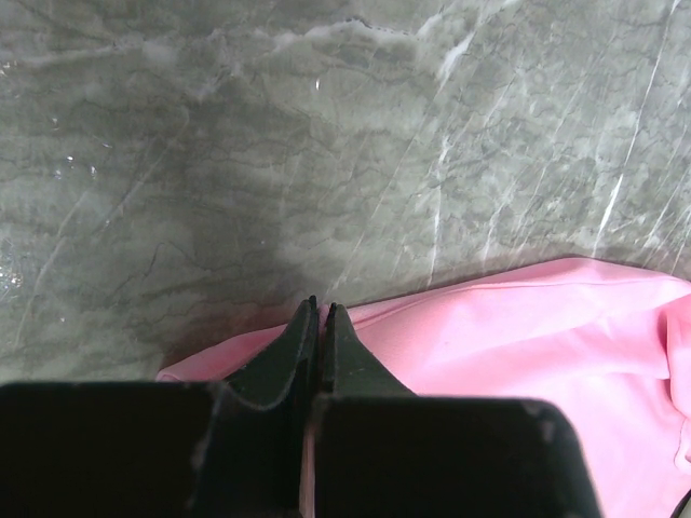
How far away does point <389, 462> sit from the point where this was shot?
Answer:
30 millimeters.
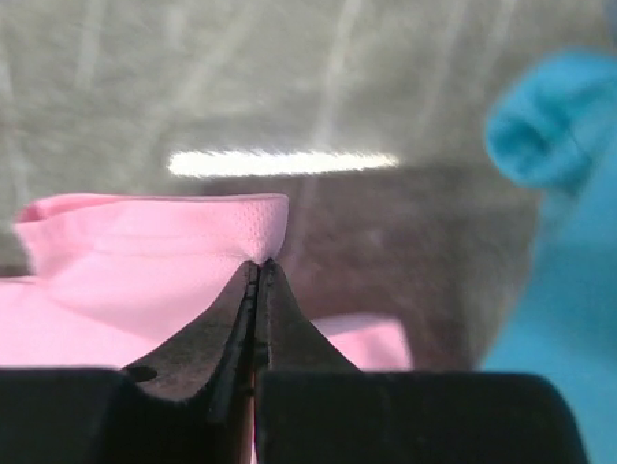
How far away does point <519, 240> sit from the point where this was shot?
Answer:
216 millimeters.
